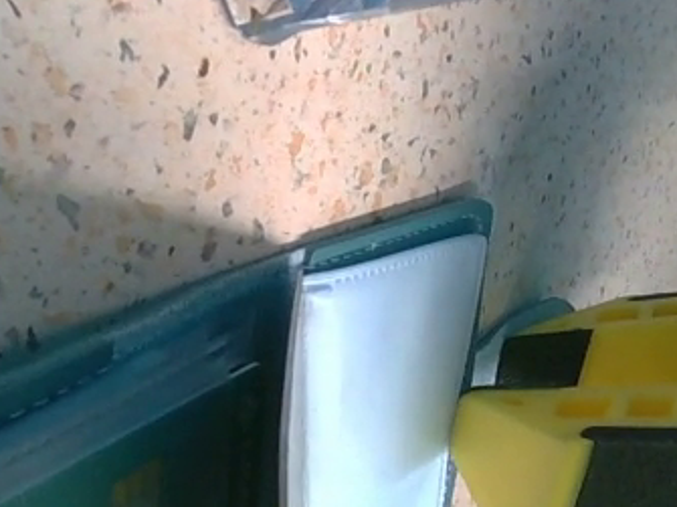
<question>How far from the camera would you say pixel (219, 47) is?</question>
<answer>Somewhere near 0.098 m.</answer>
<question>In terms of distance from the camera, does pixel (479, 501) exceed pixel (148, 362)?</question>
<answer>yes</answer>
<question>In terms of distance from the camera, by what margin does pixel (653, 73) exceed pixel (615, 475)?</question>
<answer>Roughly 0.118 m.</answer>
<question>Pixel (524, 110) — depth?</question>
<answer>Its depth is about 0.178 m.</answer>
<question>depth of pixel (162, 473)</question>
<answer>About 0.102 m.</answer>
